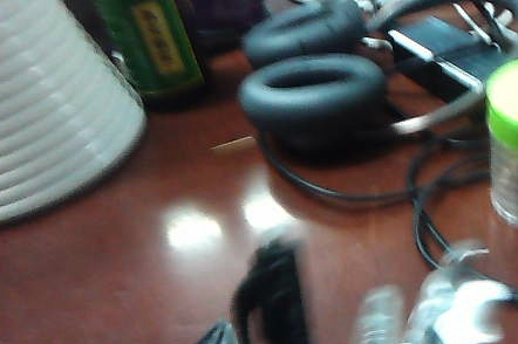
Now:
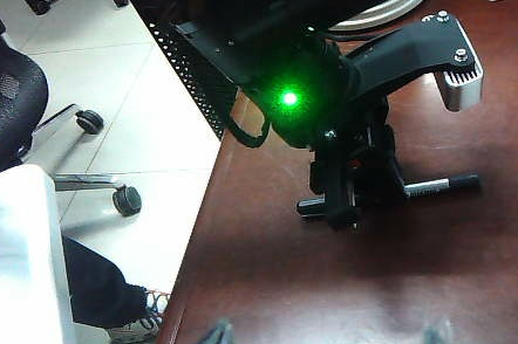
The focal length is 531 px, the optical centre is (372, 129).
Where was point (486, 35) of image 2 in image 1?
[206, 204]
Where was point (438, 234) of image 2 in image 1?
out of view
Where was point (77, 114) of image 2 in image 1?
out of view
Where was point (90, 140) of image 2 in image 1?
out of view
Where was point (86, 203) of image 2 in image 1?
out of view
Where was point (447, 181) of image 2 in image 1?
out of view
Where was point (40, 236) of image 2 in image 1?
out of view
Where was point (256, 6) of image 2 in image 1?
moved
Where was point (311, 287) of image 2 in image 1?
out of view
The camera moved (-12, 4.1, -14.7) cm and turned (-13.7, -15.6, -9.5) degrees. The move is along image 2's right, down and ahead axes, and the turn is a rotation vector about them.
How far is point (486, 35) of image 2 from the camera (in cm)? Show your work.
Same point in image 1: (206, 204)
Lens distortion: small
Corrected for the turn = (206, 204) rotated by (13.7, 15.6, 9.5) degrees = (357, 60)
Shift in x = 357 - 486 = -129 px
Pixels from centre = 357 - 372 = -15 px
Depth = (focal length × move right - pixels from centre × move ahead) / shift = (531 × (-12) - (-15) × (-14.7)) / (-129) = (-6372 - 220.5) / (-129) = -6592.5 / (-129) = 51.1 cm
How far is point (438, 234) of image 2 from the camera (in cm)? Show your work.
Same point in image 1: out of view, so can't triangulate
Estimated depth ≈ 37.4 cm
